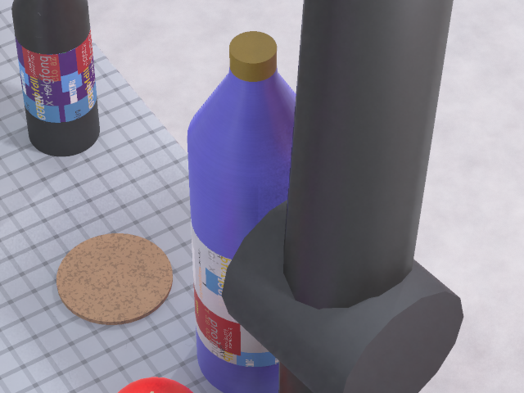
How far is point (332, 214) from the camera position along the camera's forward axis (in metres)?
1.037

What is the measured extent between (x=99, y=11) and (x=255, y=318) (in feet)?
5.309

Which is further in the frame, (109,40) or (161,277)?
(109,40)

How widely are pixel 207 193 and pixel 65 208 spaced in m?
0.303

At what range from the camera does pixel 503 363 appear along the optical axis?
2.250 meters

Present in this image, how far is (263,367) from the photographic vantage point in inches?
51.75

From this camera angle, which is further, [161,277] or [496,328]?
[496,328]

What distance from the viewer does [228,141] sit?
3.828 ft

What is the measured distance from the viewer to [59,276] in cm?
141.9

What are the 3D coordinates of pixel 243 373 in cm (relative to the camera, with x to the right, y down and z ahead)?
(-1.3, 12.8, 132.1)

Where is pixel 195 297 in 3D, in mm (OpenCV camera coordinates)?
(-48, 73, 1309)

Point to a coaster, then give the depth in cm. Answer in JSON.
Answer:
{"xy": [115, 278], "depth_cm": 141.7}

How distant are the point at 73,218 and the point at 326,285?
43.2 cm

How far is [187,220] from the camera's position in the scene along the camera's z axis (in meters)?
1.464

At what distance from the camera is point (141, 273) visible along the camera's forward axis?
4.663 ft

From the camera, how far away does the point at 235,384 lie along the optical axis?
4.373 ft

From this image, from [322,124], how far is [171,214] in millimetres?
485

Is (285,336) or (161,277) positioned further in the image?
(161,277)
